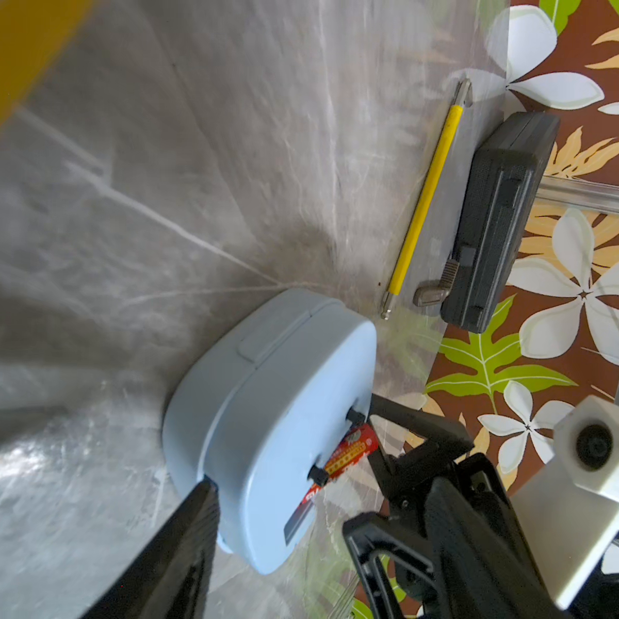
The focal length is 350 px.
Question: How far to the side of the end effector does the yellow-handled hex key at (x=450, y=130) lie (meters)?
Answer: Right 0.10 meters.

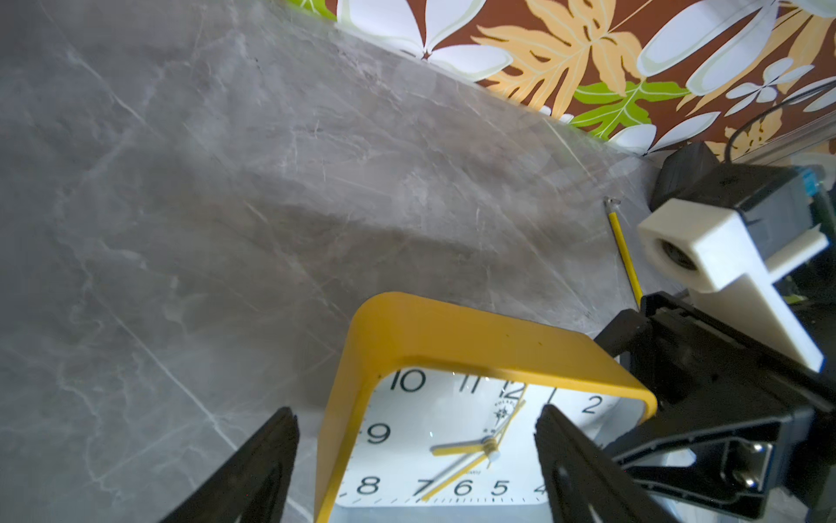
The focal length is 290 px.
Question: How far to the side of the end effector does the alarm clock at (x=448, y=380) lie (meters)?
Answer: Right 0.01 meters.

